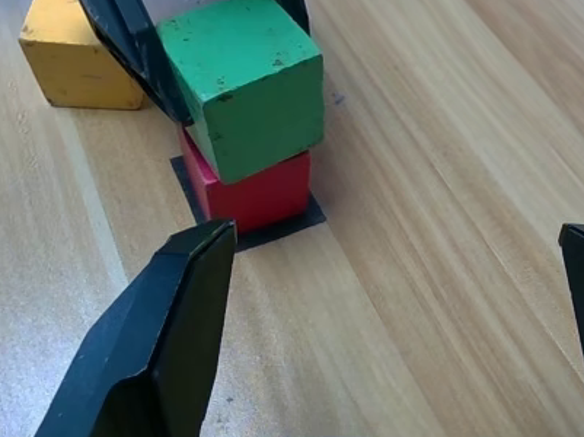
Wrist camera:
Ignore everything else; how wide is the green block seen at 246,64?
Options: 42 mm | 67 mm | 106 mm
42 mm

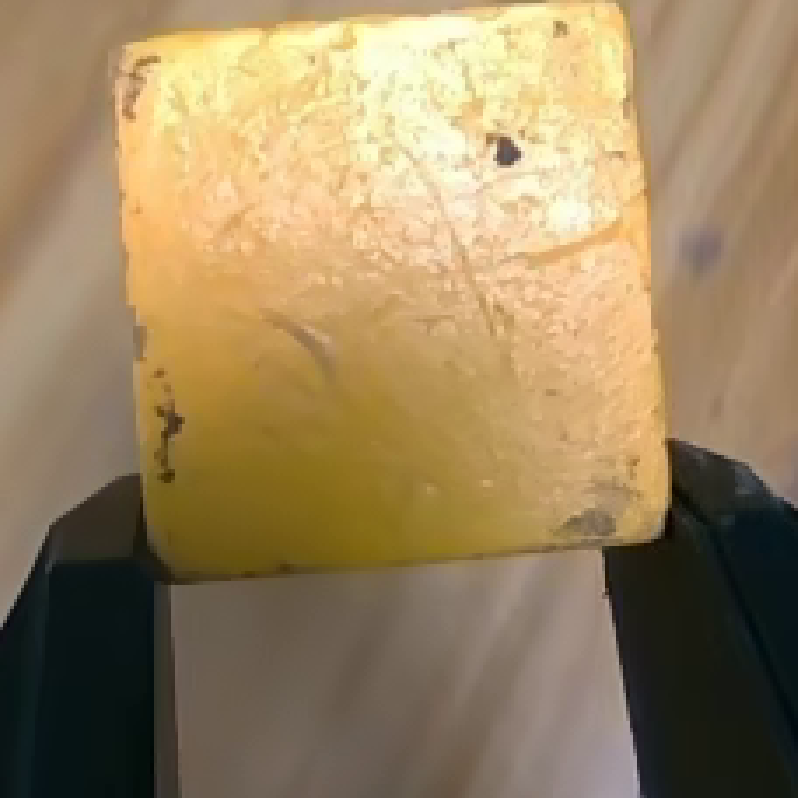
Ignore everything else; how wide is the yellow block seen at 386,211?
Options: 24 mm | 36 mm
36 mm

